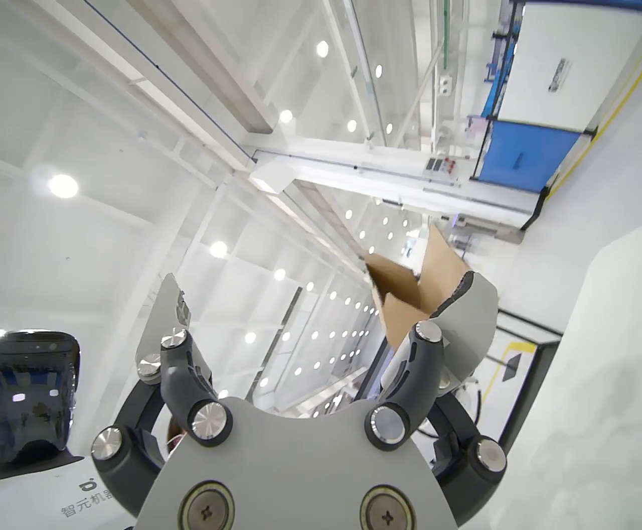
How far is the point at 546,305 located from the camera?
6.856ft

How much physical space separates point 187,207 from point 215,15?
2.123m

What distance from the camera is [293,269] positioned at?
192.79 inches

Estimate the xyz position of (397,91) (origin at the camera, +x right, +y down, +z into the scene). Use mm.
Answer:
(1888, -3399, 4860)

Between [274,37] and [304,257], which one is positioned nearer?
[274,37]

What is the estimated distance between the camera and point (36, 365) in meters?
0.371

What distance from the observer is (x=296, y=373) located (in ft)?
18.798

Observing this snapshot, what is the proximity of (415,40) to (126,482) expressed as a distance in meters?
6.243

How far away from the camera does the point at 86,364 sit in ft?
8.792

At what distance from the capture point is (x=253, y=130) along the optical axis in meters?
3.406

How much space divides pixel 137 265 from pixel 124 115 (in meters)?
1.605

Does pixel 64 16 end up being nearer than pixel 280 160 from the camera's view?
Yes

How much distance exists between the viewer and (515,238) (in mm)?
3522

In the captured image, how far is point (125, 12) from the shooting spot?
201.0 cm

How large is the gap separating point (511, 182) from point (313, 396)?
5980 mm

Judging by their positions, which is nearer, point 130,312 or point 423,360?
point 423,360

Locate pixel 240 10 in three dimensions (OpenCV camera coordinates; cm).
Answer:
(-74.6, -279.1, 261.8)
